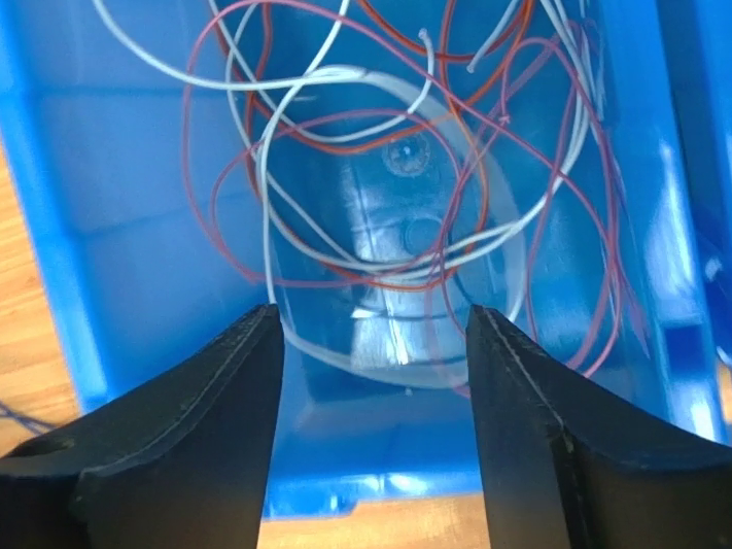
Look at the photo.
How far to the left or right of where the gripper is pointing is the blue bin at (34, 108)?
Left: 82 mm
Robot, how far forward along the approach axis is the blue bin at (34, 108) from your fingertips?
Approx. 45 mm
